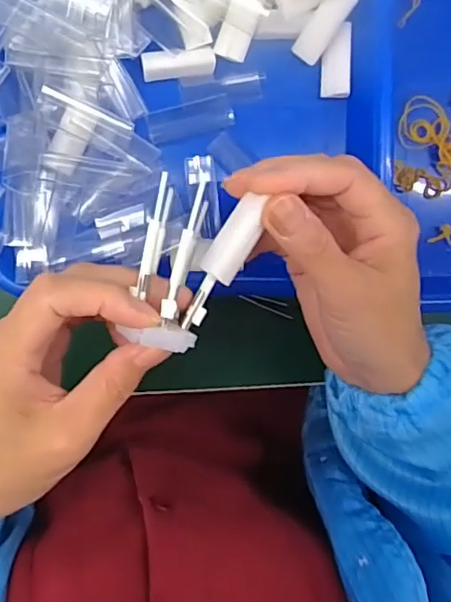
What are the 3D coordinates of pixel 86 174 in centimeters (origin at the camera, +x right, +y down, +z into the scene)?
(-8.8, -8.1, 33.2)

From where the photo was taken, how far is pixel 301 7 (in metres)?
0.322

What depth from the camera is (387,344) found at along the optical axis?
268mm

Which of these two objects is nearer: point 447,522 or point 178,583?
point 178,583

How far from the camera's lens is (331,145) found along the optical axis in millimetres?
366

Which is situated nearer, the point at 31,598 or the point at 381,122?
the point at 31,598

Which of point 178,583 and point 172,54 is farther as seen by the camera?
point 172,54

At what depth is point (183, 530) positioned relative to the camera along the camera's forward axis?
282 mm

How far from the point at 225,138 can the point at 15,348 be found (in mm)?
198

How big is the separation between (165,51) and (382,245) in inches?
6.93

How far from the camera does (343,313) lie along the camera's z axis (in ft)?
0.871

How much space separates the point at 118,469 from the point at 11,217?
6.21 inches

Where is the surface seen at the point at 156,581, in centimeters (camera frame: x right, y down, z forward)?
(-3.2, 12.2, 25.7)

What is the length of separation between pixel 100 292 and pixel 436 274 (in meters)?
0.248

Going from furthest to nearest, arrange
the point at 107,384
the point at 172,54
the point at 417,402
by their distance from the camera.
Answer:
1. the point at 172,54
2. the point at 417,402
3. the point at 107,384

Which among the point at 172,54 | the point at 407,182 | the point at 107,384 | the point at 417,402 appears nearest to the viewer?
the point at 107,384

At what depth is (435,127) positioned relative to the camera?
0.367m

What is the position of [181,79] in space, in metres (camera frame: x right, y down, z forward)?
(-0.029, -0.143, 0.334)

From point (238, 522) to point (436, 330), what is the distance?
0.497ft

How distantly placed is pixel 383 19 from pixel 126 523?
0.323 m

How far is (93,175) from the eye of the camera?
1.096 ft

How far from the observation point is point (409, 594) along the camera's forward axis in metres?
0.247

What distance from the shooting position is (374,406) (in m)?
0.304
